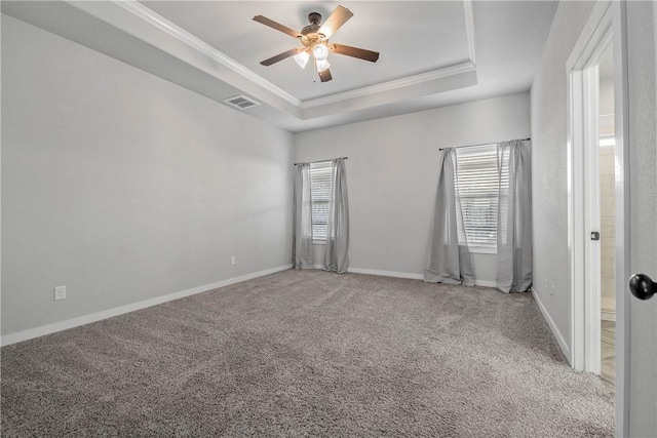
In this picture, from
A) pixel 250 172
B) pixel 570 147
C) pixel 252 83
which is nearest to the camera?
pixel 570 147

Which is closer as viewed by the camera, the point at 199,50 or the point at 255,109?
the point at 199,50

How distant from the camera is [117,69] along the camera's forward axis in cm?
302

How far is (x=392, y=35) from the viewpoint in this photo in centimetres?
304

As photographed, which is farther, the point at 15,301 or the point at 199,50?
the point at 199,50

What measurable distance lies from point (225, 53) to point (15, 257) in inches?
110

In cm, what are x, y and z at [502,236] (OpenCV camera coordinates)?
(231, 23, 390)

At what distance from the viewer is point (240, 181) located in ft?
14.9

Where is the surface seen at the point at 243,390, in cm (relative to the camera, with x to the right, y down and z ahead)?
(-49, 99, 169)

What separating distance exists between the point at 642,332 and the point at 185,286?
3.98 meters

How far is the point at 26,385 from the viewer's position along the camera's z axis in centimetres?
175

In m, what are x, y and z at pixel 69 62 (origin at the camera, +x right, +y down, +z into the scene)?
(-2.36, -1.43, 2.68)

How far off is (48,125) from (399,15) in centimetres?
329

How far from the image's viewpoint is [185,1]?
2.55 metres

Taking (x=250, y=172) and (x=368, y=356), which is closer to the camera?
(x=368, y=356)

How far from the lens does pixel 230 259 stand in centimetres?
434

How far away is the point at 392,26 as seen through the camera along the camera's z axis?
9.49 ft

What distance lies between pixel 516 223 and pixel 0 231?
17.3 ft

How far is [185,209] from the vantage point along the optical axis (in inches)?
147

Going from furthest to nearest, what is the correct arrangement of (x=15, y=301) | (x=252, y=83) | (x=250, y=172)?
(x=250, y=172) > (x=252, y=83) > (x=15, y=301)

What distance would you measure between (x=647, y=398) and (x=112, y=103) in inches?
162

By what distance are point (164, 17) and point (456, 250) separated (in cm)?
434

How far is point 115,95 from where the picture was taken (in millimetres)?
3020
